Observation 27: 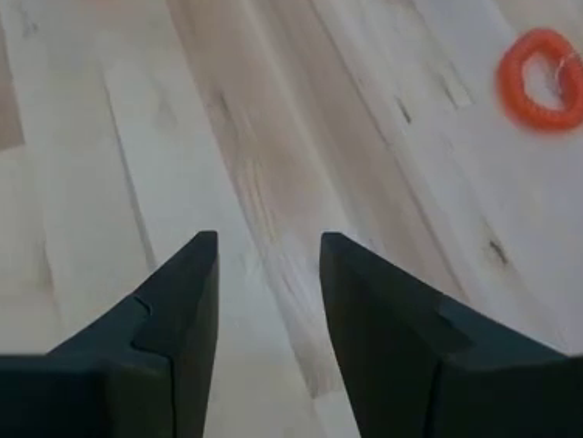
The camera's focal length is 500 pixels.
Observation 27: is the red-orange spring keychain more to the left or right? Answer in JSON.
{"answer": "right"}

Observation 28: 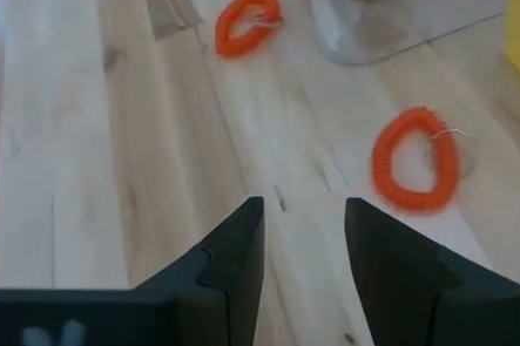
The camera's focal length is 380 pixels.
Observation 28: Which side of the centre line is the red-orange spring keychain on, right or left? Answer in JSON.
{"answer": "right"}

